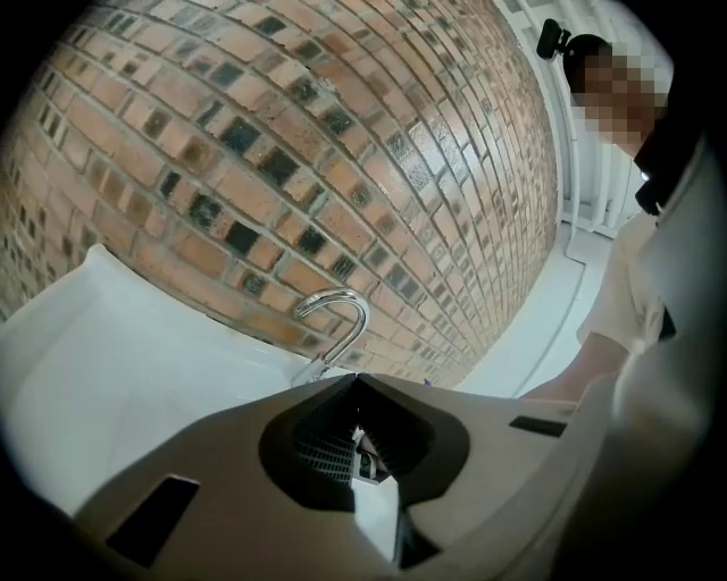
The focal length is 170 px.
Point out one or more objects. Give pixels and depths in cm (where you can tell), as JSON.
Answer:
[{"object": "shiny bent faucet", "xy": [337, 299], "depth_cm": 25.2}, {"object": "brick wall", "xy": [285, 149], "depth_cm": 20.3}, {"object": "white sink", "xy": [138, 364]}]

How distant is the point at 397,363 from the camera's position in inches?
23.44

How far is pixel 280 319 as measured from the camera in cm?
32.7

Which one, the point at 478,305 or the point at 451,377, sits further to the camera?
the point at 451,377

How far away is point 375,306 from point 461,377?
125.7 cm

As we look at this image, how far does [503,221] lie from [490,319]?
0.588 metres

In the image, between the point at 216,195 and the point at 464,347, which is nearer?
the point at 216,195

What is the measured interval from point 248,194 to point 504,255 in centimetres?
89.2

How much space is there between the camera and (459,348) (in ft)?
2.682

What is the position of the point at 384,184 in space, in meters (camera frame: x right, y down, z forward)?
(0.042, -0.194, 0.290)

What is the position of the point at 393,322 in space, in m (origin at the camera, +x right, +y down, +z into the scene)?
(0.090, 0.100, 0.476)

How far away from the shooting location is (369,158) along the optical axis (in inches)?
10.15

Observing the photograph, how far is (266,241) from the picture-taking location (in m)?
0.255

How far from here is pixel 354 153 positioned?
24.5cm

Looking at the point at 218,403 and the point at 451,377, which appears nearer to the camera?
the point at 218,403

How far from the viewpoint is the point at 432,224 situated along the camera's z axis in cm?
37.7

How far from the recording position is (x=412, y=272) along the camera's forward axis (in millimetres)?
418

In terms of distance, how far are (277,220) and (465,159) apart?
1.496ft
